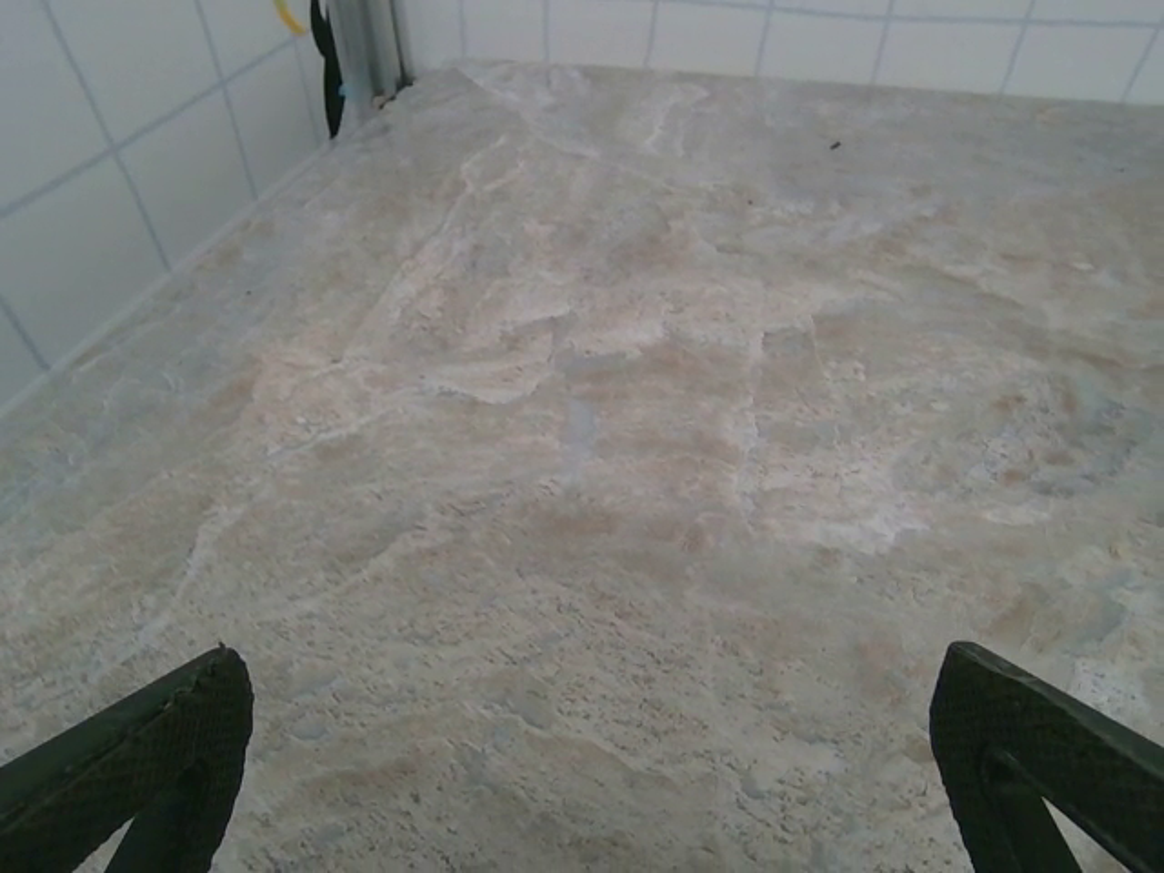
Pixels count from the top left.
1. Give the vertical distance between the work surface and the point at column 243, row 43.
3.8 cm
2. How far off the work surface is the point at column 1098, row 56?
1.8 cm
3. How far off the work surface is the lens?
14.6 cm
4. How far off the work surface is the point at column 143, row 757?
7.1 cm
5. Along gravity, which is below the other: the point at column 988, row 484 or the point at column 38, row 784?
The point at column 988, row 484
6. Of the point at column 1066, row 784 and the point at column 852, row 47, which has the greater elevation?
The point at column 1066, row 784
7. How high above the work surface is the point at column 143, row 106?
3.3 cm
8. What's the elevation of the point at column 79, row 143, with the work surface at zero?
3.2 cm
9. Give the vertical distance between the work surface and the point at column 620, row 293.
0.0 cm
